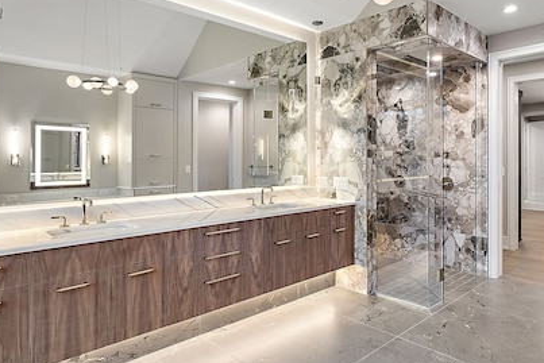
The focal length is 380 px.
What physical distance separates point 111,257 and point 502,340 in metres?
2.70

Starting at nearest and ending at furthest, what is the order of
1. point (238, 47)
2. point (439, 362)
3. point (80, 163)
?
point (439, 362)
point (80, 163)
point (238, 47)

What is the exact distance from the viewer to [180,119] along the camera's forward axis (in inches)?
128

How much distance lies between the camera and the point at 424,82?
3.48 metres

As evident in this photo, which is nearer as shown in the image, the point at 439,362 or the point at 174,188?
the point at 439,362

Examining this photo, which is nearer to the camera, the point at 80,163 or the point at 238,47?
the point at 80,163

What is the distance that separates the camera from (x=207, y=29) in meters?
3.34

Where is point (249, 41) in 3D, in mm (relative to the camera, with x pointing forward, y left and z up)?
(3619, 199, 1347)

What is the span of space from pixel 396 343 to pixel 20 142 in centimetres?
286

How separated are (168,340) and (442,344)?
6.43 feet

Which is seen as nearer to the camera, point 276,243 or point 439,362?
point 439,362

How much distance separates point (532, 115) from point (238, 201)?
26.2ft

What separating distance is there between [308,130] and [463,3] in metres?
1.92

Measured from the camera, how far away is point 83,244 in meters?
2.30

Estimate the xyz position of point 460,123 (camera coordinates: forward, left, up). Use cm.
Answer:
(413, -222, 68)

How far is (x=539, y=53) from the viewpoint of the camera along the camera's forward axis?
3502mm

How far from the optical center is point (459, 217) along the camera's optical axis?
4.21 m

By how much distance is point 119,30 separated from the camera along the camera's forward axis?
2944 mm

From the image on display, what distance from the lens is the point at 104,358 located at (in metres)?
2.68

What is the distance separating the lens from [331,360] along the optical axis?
2542mm

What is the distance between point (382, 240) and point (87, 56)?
298 centimetres

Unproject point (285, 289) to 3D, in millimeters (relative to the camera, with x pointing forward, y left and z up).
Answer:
(3607, -151, -998)

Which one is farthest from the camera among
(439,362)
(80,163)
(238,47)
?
(238,47)
